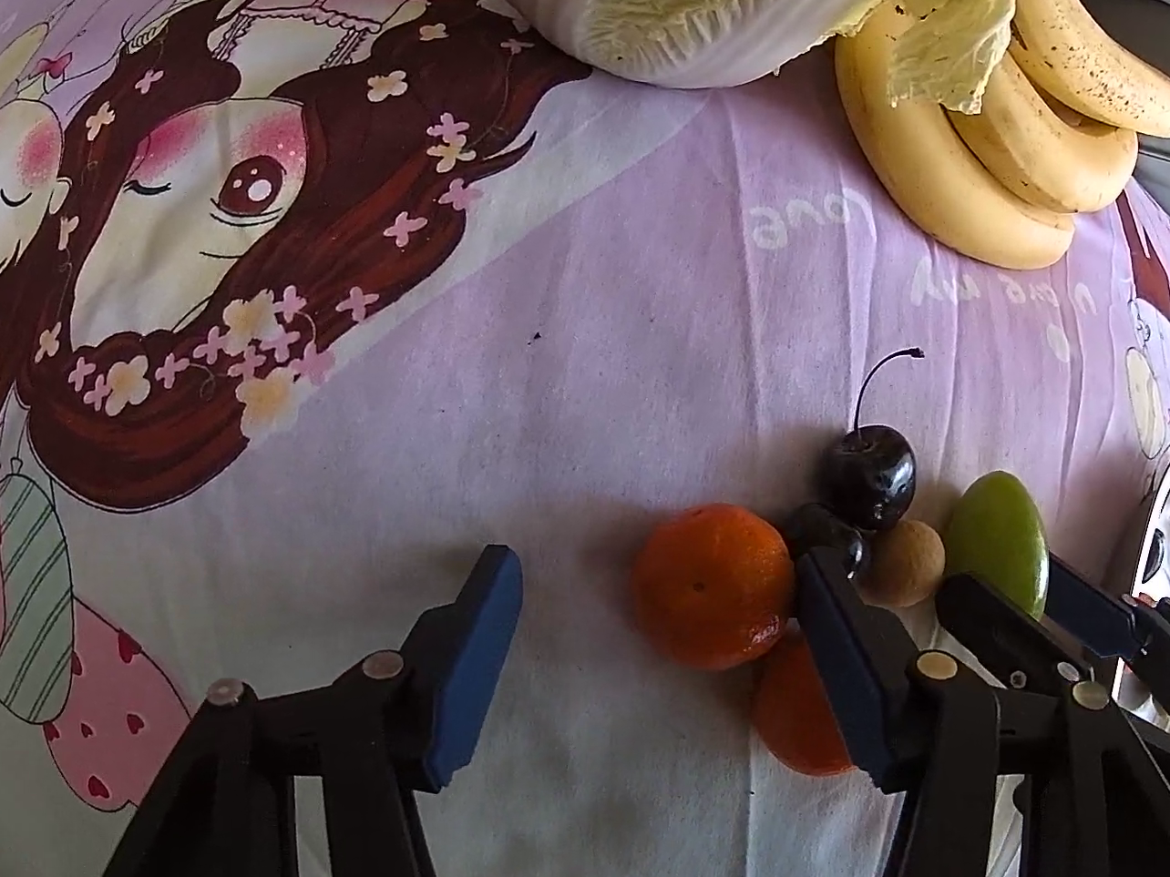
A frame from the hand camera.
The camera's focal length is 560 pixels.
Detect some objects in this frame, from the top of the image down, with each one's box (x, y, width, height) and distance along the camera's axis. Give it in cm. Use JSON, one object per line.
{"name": "yellow banana", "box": [836, 4, 237, 266], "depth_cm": 15.8}
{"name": "yellow banana", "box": [948, 52, 190, 160], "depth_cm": 14.8}
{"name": "dark cherry", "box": [818, 424, 99, 107], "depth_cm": 13.5}
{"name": "dark cherry", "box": [781, 503, 86, 76], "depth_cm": 13.1}

